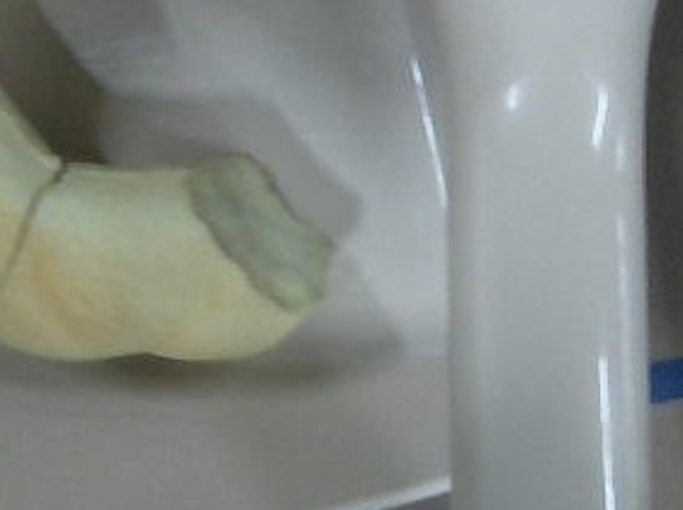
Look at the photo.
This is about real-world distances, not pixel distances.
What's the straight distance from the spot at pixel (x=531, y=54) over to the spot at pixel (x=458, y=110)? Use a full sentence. The straight-line distance between the spot at pixel (x=531, y=54) and the spot at pixel (x=458, y=110) is 0.012 m.
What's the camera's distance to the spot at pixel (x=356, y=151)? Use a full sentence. The camera sees the spot at pixel (x=356, y=151) at a depth of 0.196 m.
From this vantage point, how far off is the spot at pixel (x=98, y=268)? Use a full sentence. The spot at pixel (x=98, y=268) is at a depth of 0.184 m.
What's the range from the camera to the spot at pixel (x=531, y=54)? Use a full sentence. The camera is separated from the spot at pixel (x=531, y=54) by 0.127 m.
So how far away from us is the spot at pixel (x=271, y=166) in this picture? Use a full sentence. The distance from the camera to the spot at pixel (x=271, y=166) is 0.199 m.
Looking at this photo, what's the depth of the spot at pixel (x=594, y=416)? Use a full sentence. Relative to the camera, the spot at pixel (x=594, y=416) sits at a depth of 0.131 m.
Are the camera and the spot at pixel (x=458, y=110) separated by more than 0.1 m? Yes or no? yes
